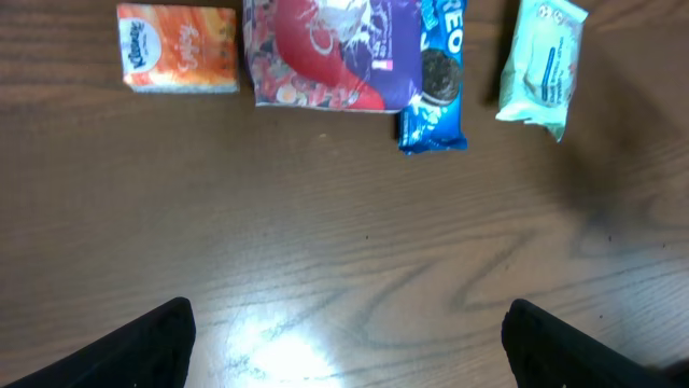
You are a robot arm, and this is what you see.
**Question:** distance left right from fingers to the orange-red packet at pixel (178, 44) in inches? Tell me briefly.
**Answer:** Around 4.4 inches left.

**Question:** can u tell if the blue oreo original pack at pixel (429, 119) is left or right of gripper
Tell me briefly.
**Answer:** Right, as far as I can tell.

**Question:** wrist cam says up or down from the tool axis for the orange-red packet at pixel (178, 44)? Answer in a sentence.
**Answer:** Move up in the image.

